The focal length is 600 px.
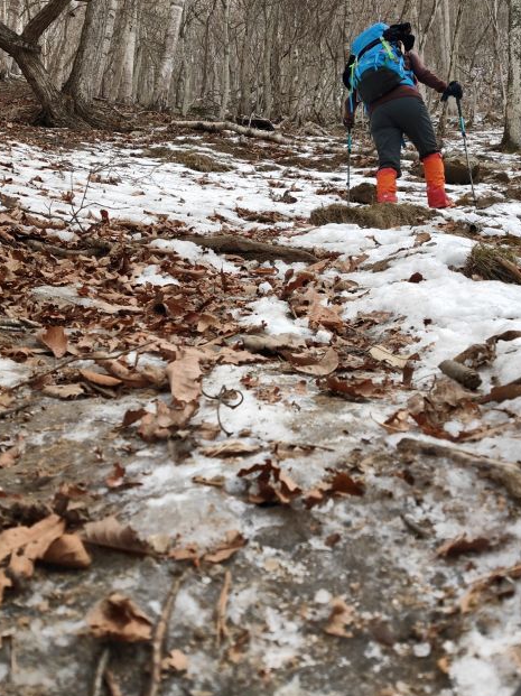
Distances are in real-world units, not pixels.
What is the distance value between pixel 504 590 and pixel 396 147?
226 inches

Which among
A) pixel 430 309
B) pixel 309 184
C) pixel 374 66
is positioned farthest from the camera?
pixel 309 184

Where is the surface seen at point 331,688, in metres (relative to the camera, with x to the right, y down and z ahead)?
(0.14, 0.68, 1.24)

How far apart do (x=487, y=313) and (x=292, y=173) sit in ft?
22.7

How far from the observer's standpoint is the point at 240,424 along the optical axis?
2202 millimetres

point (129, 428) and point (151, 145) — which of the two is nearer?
point (129, 428)

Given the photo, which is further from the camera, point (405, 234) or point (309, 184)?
point (309, 184)

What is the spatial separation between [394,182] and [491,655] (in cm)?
572

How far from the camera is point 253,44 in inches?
888

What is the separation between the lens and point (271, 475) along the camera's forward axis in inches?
71.1

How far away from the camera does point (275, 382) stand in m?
2.61

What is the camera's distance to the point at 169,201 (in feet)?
21.8

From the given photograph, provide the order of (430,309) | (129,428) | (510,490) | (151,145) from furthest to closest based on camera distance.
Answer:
(151,145) → (430,309) → (129,428) → (510,490)

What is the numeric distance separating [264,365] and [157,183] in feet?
18.2

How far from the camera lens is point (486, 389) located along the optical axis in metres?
2.37

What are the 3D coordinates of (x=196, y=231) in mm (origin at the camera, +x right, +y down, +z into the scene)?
(-578, -1058, 5389)

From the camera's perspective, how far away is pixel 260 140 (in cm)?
1275

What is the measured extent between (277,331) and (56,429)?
143 cm

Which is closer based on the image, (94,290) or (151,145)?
(94,290)

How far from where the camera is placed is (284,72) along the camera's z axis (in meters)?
19.0

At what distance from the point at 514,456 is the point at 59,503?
1.33m

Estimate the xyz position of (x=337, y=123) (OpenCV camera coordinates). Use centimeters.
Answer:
(226, -657, 1720)

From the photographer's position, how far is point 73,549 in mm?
1490
